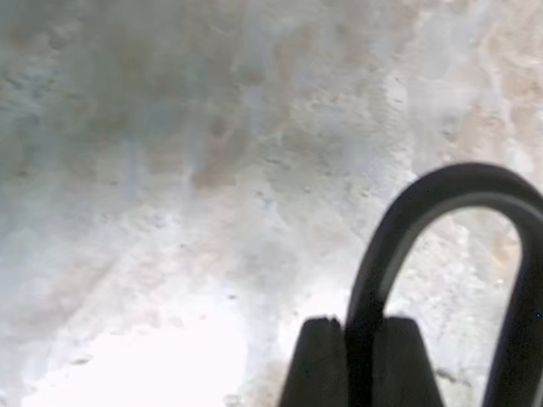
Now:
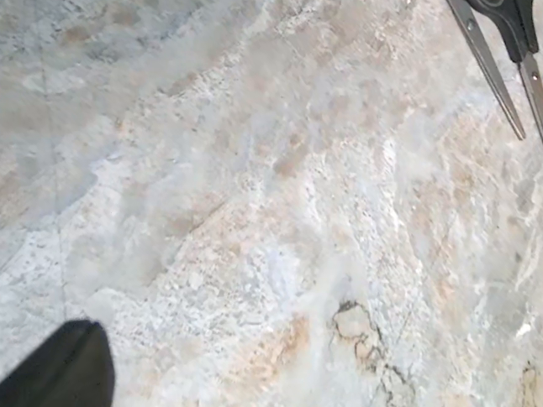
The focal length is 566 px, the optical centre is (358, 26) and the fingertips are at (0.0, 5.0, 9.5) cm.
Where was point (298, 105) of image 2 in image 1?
[216, 71]
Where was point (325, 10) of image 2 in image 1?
out of view
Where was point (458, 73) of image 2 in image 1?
out of view
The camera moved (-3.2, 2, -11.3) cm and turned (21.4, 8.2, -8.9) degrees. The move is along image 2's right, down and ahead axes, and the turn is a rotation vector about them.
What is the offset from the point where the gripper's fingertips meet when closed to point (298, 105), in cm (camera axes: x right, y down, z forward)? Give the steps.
Same point in image 1: (216, 71)
Lens distortion: small
Without the rotation = (216, 71) rotated by (-21.4, -8.2, 8.9) degrees = (81, 275)
Parallax in x = 81 - 298 = -217 px
Pixels from centre = 81 - 358 = -277 px
Depth = (focal length * move right - pixels from centre * move ahead) / parallax = (566 * (-3.2) - (-277) * (-11.3)) / (-217) = (-1811.2 - 3130.1) / (-217) = -4941.3 / (-217) = 22.8 cm
Right of the camera ~ -2.4 cm
Down from the camera ~ 3.0 cm
From the fingertips = (right, down, depth) - fingertips = (-2.4, 3.0, 22.8) - (0.0, 5.0, 9.5) = (-2.4, -2.0, 13.3) cm
Would closing now pinch that exact spot? no
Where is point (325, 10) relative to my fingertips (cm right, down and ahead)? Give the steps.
Same point in image 1: out of view, so can't triangulate
Depth ~ 24.3 cm
Right of the camera = (x - centre x) * depth / focal length = (325 - 358) * 24.3 / 566 = -1.4 cm
Down from the camera = (y - centre y) * depth / focal length = (10 - 26) * 24.3 / 566 = -0.7 cm
From the fingertips = (right, down, depth) - fingertips = (-1.4, -0.7, 24.3) - (0.0, 5.0, 9.5) = (-1.4, -5.7, 14.8) cm
Would closing now pinch that exact spot? no
